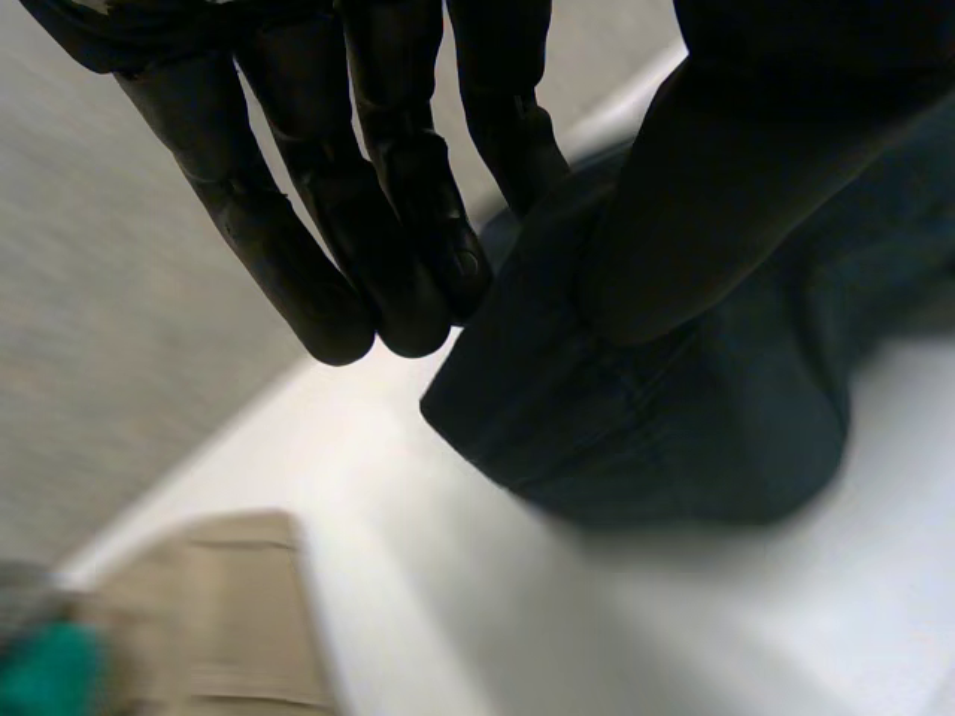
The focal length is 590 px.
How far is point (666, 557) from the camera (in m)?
0.25
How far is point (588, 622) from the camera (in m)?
0.24
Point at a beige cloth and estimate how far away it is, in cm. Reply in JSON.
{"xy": [206, 625], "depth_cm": 29.0}
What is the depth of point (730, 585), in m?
0.23
